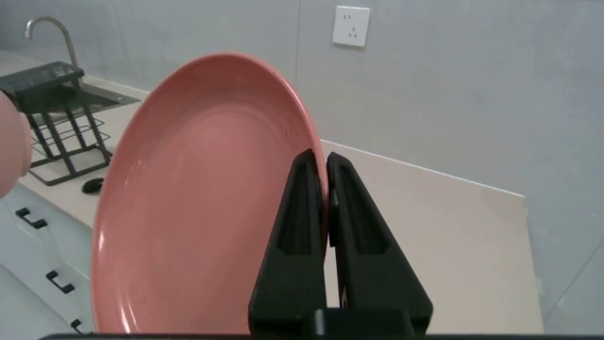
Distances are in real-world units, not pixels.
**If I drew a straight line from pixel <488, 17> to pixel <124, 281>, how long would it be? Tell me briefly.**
Just about 745 mm.

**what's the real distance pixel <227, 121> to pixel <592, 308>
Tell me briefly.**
1044 mm or so.

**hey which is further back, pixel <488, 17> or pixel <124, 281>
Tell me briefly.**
Pixel <488, 17> is further.

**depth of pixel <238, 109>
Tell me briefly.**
Estimated at 165 mm.

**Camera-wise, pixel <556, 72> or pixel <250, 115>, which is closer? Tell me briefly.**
Looks like pixel <250, 115>.

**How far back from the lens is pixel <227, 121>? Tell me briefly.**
Around 169 mm.

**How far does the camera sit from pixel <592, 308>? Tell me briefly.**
Depth: 758 mm.

